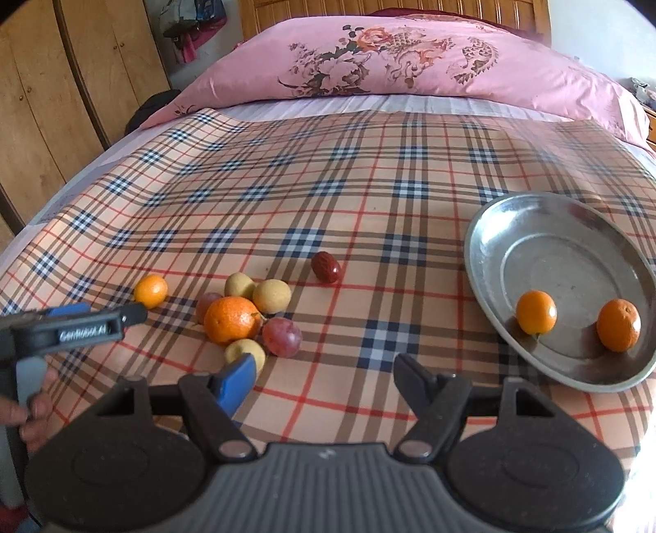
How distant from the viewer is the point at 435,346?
20.1 centimetres

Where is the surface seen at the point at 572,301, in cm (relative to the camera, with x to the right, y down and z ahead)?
(21.0, 1.1, 19.9)

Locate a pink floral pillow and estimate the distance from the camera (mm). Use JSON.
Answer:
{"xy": [410, 61], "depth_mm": 588}

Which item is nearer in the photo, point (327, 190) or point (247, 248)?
point (247, 248)

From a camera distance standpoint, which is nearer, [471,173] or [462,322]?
[462,322]

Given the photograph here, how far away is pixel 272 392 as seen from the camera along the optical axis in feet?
0.655

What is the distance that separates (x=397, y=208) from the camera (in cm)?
30.6

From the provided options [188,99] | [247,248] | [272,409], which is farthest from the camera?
[188,99]

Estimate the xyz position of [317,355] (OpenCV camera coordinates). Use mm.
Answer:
(-7, 47, 213)

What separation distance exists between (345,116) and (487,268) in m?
0.452

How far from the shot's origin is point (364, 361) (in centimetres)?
20.4

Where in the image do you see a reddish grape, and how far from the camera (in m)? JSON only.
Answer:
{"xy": [281, 335], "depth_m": 0.206}

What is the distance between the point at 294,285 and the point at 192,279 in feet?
0.378

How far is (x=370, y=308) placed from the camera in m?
0.231

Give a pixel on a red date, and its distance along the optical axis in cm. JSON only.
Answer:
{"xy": [326, 267], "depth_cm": 24.9}

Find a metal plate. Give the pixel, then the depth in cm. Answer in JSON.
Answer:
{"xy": [484, 245], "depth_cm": 23.9}

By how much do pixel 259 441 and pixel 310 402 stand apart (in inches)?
1.67

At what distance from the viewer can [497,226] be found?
248 millimetres

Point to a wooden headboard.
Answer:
(424, 4)

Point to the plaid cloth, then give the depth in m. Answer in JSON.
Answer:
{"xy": [369, 197], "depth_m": 0.326}

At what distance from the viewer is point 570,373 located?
0.160m

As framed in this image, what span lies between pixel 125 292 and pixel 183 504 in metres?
0.339

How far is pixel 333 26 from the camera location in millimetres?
621
